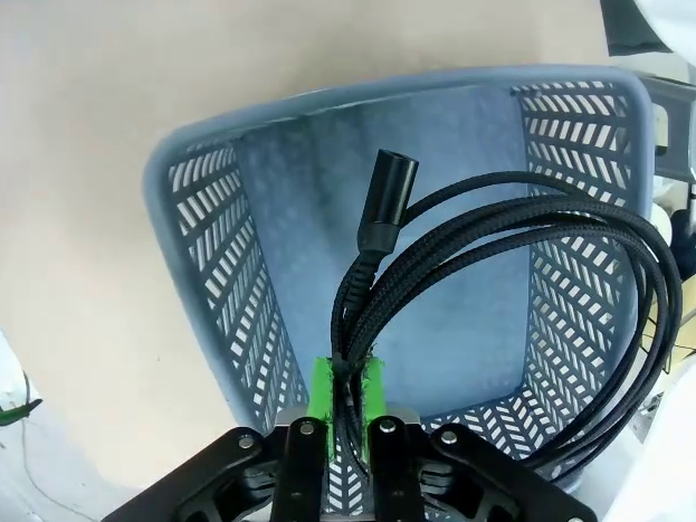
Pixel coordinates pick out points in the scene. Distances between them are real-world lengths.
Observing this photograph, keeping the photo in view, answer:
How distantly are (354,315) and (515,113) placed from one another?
0.670 ft

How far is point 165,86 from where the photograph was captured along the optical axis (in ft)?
0.769

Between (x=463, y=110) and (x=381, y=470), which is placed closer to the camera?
(x=381, y=470)

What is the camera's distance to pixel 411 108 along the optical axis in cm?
25.0

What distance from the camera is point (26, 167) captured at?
242mm

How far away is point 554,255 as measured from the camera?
258 millimetres

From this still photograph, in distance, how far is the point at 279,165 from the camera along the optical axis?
25.8 cm

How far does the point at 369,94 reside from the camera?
136 mm

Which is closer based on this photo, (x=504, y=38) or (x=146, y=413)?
(x=504, y=38)

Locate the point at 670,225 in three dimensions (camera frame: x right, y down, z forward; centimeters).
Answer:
(120.0, -14.3, 115.6)

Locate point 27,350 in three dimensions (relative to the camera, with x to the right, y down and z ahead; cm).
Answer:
(-32.3, 8.7, 30.7)

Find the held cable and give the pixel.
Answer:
(522, 239)

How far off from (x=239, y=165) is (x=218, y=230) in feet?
0.240

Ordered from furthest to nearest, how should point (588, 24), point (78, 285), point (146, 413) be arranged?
point (146, 413)
point (78, 285)
point (588, 24)

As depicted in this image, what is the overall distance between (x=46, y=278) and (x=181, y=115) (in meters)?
0.190

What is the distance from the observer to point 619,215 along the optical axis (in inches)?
4.84

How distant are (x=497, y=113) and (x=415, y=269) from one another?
18.1 cm

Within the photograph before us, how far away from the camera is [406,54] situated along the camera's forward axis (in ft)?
0.785
